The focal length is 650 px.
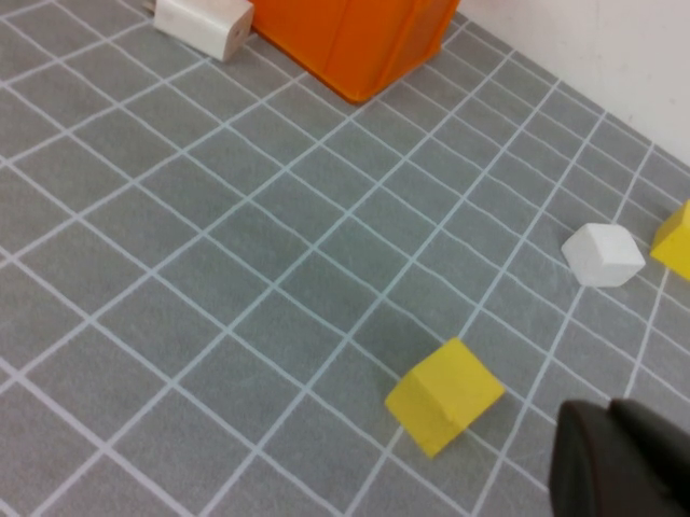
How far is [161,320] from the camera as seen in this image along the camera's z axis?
1.011 ft

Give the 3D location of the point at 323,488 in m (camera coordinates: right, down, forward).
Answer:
(-0.008, 0.093, 0.283)

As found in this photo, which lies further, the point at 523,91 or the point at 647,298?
the point at 523,91

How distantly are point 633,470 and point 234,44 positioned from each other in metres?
0.415

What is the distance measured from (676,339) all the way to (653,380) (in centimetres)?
4.6

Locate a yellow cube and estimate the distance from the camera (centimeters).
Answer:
[444, 395], 29.1 centimeters

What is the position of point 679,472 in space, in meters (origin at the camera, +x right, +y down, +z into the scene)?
(0.046, 0.027, 0.091)

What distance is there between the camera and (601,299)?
1.376 feet

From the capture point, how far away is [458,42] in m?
0.565

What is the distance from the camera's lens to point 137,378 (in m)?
0.287

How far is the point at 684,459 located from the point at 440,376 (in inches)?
8.08

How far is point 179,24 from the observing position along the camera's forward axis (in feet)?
1.423

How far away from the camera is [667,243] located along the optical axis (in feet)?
1.491

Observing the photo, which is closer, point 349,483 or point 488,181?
point 349,483

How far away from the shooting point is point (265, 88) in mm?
441

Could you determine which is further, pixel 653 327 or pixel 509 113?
pixel 509 113

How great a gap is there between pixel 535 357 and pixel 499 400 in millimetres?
42

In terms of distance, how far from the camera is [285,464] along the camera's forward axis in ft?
0.932
